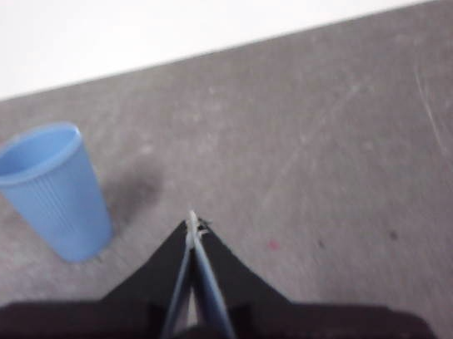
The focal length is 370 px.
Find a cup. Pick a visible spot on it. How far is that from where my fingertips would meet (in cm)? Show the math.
Where the fingertips would meet: at (192, 229), depth ≈ 13.4 cm
Cup: at (42, 171), depth ≈ 28.3 cm
Forward = object depth - fingertip depth = 28.3 - 13.4 = 14.9 cm
Right of the fingertips ≈ -11.3 cm
Down from the fingertips ≈ -1.5 cm
Total distance = √(forward² + right² + down²) = √(14.9² + (-11.3)² + (-1.5)²) = 18.8 cm
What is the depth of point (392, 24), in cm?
59.9
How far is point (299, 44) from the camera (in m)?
0.643
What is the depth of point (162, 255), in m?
0.100
